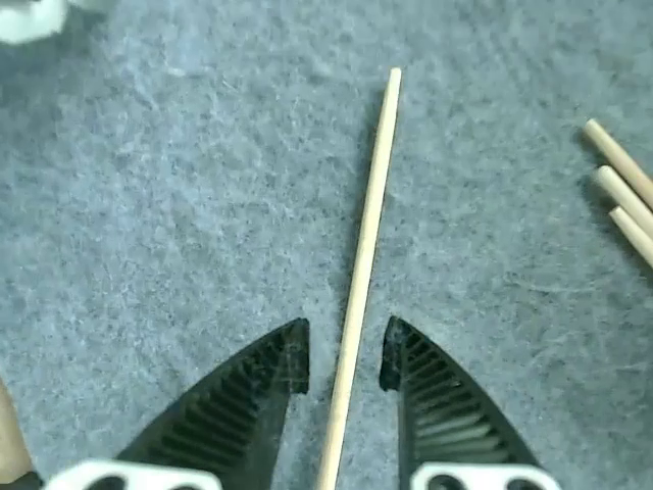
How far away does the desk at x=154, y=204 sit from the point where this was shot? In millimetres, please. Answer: about 161 millimetres
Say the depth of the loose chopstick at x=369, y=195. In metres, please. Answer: about 0.159 metres
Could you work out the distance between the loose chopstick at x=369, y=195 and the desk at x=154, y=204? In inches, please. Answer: about 3.0 inches
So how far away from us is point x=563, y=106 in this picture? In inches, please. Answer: about 6.5 inches
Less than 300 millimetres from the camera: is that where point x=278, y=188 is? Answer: yes
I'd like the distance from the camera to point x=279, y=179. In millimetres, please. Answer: about 163 millimetres
